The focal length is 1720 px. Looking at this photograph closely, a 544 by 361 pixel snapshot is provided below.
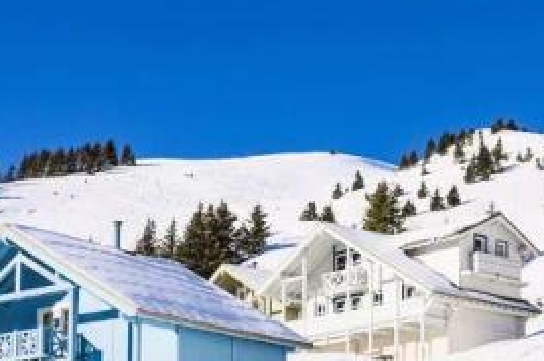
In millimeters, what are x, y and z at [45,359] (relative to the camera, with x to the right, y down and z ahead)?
(-5739, 4570, 44277)

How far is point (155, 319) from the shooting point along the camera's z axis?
134 ft

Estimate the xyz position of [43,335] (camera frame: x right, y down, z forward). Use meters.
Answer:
(-5.77, 3.94, 44.15)

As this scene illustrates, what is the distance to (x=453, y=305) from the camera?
64.9 m

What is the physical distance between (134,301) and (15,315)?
7014 mm

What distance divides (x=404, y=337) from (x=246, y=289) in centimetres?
1267

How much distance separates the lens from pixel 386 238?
236 feet

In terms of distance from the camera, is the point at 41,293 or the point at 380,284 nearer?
the point at 41,293

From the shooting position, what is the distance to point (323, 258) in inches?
2816

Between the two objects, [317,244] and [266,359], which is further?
[317,244]

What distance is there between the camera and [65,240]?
45.5m

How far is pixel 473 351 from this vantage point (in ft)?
183

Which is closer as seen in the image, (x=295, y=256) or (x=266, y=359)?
(x=266, y=359)

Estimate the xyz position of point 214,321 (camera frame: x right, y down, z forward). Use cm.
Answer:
(-141, 346, 4237)

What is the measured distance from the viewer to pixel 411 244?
69345 mm

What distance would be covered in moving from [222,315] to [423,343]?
22.0 m

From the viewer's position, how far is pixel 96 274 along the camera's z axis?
1662 inches

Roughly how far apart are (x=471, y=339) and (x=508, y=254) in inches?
194

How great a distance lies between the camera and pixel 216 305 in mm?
44596

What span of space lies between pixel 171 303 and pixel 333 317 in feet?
87.1

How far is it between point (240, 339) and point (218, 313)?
35.5 inches
